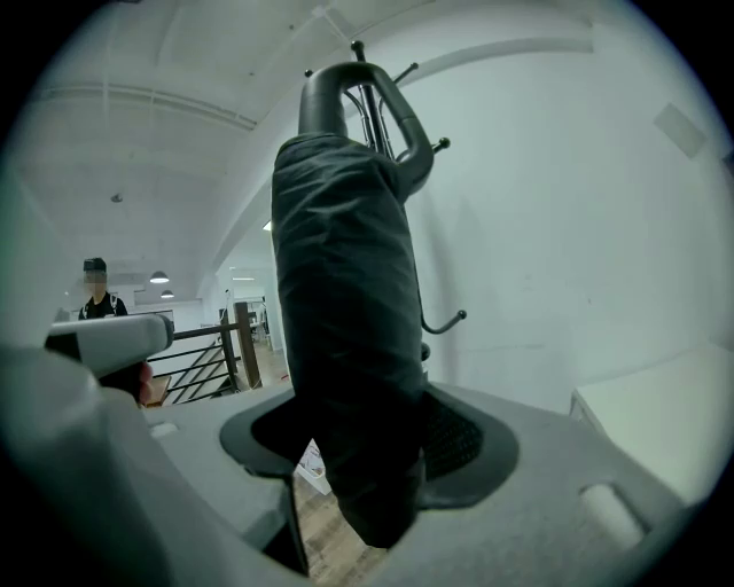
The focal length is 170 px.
Verify: the point at <225, 328> has smaller depth from the camera than the folded black umbrella seen at <342, 286>.
No.

Farther one, the point at <505, 359> or the point at <268, 364>?
point at <268, 364>

Distance of the point at <224, 299> from the lens in m? No need to be exact.
3.72

I want to know how far the point at <505, 302> is from the camera. Use m. No need to be exact.
0.46

depth from camera for the point at <267, 263>
Use m. No need to be exact.
4.68

What's the depth to the point at <478, 287> in m? No need to be exact.
0.50

